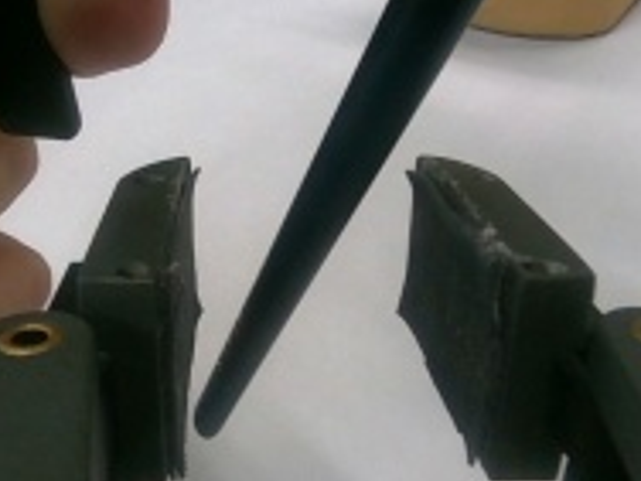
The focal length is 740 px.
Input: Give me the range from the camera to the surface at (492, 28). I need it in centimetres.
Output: Roughly 27.6 cm from the viewpoint.
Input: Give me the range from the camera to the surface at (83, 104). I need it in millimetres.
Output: The depth is 373 mm.
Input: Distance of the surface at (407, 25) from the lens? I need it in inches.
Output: It's roughly 2.5 in from the lens.
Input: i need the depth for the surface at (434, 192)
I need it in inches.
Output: Depth: 4.5 in.
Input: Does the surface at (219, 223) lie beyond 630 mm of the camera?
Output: no
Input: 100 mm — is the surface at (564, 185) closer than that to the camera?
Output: no
